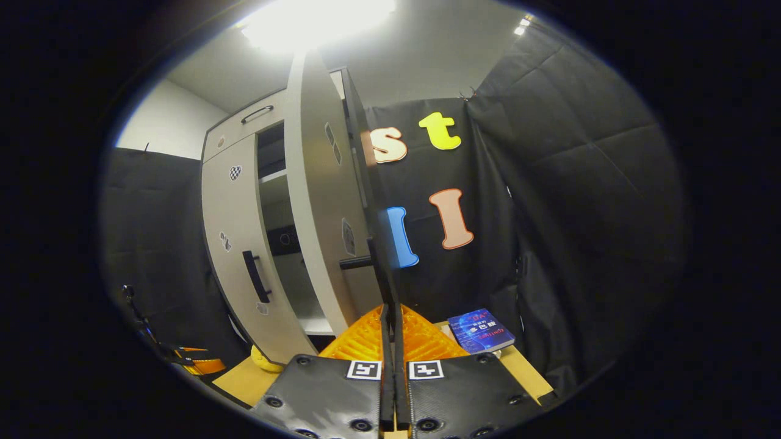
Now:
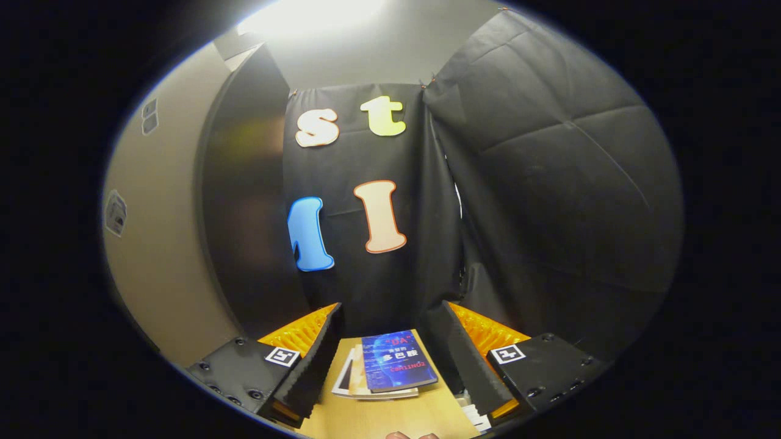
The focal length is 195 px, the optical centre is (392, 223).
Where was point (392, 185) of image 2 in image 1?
[458, 192]
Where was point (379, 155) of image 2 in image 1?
[443, 167]
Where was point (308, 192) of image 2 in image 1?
[391, 202]
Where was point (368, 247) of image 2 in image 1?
[444, 245]
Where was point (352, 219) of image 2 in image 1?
[430, 223]
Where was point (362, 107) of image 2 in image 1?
[420, 124]
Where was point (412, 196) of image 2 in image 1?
[474, 200]
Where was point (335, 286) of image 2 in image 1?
[418, 280]
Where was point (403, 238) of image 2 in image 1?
[470, 235]
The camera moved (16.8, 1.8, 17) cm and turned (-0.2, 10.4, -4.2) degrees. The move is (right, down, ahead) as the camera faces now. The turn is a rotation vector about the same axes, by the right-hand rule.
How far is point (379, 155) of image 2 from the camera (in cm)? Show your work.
Same point in image 1: (443, 167)
Lens distortion: too large to triangulate
Depth by eye ≈ 77.9 cm
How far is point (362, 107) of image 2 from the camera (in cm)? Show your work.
Same point in image 1: (420, 124)
Lens distortion: too large to triangulate
Depth by eye ≈ 76.3 cm
